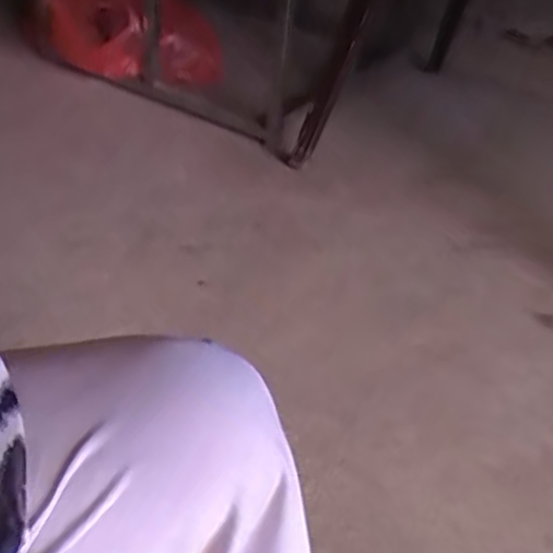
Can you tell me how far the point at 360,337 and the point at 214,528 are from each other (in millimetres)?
747

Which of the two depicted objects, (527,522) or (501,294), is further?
(501,294)

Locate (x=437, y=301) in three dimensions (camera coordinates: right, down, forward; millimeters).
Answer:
(264, 40, 1206)

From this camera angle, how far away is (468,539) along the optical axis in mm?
826

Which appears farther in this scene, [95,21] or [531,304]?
[95,21]

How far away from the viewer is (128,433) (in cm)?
34.5

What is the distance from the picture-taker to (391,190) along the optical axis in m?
1.711

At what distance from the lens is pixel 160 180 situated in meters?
1.306

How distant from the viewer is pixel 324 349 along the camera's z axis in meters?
1.062

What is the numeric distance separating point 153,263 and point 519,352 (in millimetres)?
571

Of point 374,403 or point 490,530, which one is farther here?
point 374,403

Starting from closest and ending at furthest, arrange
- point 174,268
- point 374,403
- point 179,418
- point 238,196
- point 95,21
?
point 179,418 < point 374,403 < point 174,268 < point 238,196 < point 95,21

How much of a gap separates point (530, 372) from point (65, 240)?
28.73 inches

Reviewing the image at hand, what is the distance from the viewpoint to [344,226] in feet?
4.028

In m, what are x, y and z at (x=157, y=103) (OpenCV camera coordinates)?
(-0.236, -0.345, 1.467)

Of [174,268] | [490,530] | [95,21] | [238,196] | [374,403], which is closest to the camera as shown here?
[490,530]

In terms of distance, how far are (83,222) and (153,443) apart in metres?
0.867

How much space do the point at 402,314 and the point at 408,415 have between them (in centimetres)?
22.4

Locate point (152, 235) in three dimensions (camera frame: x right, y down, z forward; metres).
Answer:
(-0.193, -0.064, 1.145)

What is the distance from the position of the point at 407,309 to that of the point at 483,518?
37.3 cm

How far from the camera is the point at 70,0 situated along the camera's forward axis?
152.5 centimetres

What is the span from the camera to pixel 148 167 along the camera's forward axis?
4.344ft

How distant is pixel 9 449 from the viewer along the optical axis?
34.0 cm
